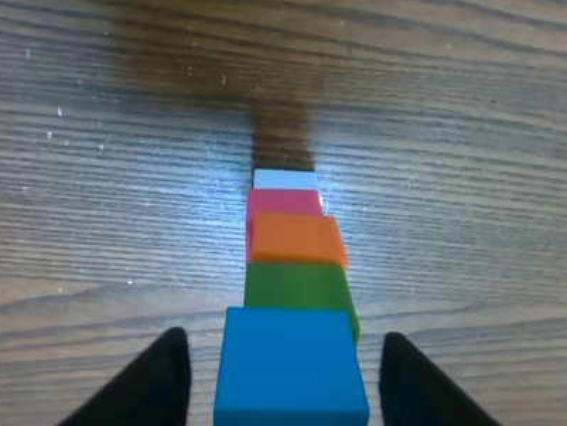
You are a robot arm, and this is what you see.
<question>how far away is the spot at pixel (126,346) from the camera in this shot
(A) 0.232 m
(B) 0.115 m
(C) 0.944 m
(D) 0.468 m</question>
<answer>(A)</answer>
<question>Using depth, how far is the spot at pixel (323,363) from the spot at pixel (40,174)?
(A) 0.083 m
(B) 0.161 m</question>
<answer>(B)</answer>
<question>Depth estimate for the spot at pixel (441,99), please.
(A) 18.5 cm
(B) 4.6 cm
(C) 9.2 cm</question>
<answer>(A)</answer>
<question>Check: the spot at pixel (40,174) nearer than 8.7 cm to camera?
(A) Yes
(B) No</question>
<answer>(B)</answer>
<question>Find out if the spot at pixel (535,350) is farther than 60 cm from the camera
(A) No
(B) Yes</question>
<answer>(A)</answer>
